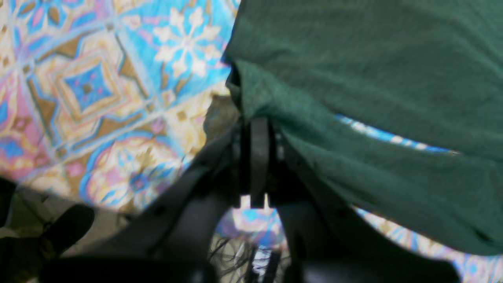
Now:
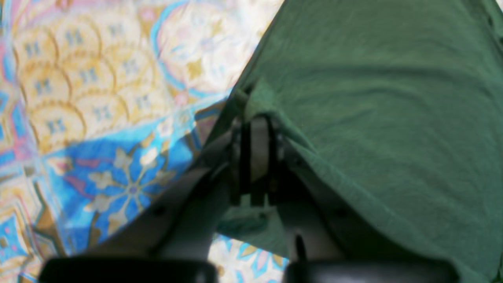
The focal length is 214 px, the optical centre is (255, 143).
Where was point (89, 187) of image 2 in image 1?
[153, 43]
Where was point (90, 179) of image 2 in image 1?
[153, 36]
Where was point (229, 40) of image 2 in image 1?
out of view
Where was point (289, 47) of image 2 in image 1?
out of view
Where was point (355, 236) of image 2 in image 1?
on the gripper
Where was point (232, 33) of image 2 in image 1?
out of view
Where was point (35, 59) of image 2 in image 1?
out of view
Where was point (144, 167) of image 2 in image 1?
[193, 26]
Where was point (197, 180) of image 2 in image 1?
on the gripper
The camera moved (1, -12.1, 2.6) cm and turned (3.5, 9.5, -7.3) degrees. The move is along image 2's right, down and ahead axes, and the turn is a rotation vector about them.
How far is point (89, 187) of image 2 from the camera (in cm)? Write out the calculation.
Same point in image 1: (153, 43)
Lens distortion: small
With the camera's turn undone = (153, 43) rotated by (-3.5, -9.5, 7.3) degrees = (124, 35)
Shift in y = 35 − 187 = -152 px
Pixels from centre = 35 − 143 = -108 px
Depth = (focal length × move down − pixels from centre × move ahead) / shift = (214 × (-12.1) − (-108) × 2.6) / (-152) = (-2589.4 − (-280.8)) / (-152) = -2308.6 / (-152) = 15.2 cm
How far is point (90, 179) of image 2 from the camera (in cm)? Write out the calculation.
Same point in image 1: (153, 36)
Lens distortion: small
With the camera's turn undone = (153, 36) rotated by (-3.5, -9.5, 7.3) degrees = (125, 28)
Shift in y = 28 − 179 = -151 px
Pixels from centre = 28 − 143 = -115 px
Depth = (focal length × move down − pixels from centre × move ahead) / shift = (214 × (-12.1) − (-115) × 2.6) / (-151) = (-2589.4 − (-299)) / (-151) = -2290.4 / (-151) = 15.2 cm
